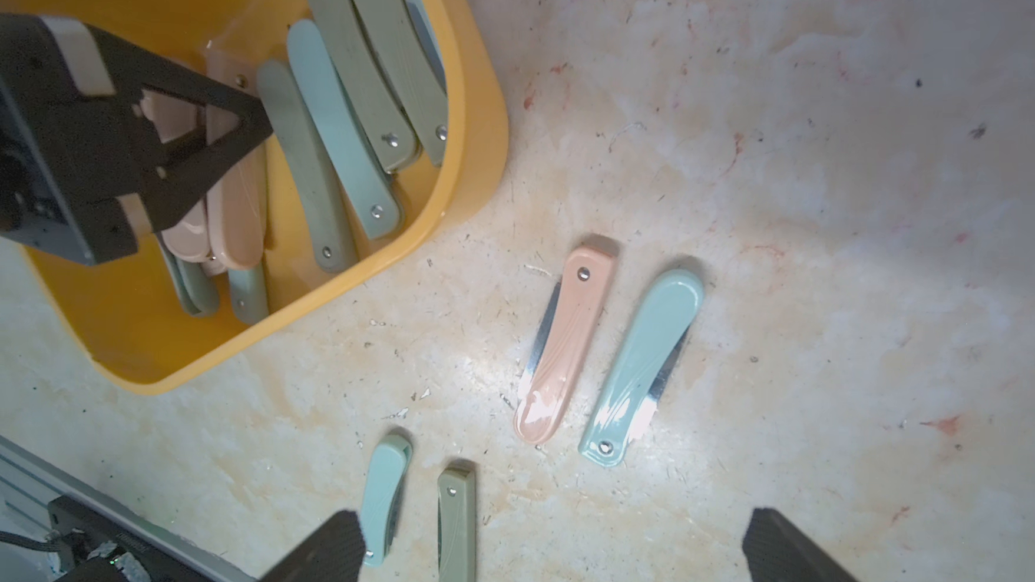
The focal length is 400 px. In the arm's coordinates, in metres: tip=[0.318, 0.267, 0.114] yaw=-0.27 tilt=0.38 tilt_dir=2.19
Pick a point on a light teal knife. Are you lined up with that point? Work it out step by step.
Light teal knife: at (650, 348)
Spot straight below the gripper: (619, 364)
Offset right in the image ≈ 0.013 m
Offset up in the image ≈ 0.008 m
Image right, in the arm's axes = (cos(yaw), sin(yaw)) = (cos(-0.27), sin(-0.27)) = (0.964, -0.267)
Image up, in the arm's axes = (-sin(yaw), cos(yaw)) = (0.267, 0.964)
Move = offset right · image right + offset up · image up = 0.013 · (0.964, -0.267) + 0.008 · (0.267, 0.964) = (0.015, 0.004) m
Goal = tip + move = (0.318, 0.267) + (0.015, 0.004) = (0.333, 0.271) m
Length of the move = √(0.015² + 0.004²) = 0.016 m
Lined up (within 0.02 m)? 0.016 < 0.02, so yes
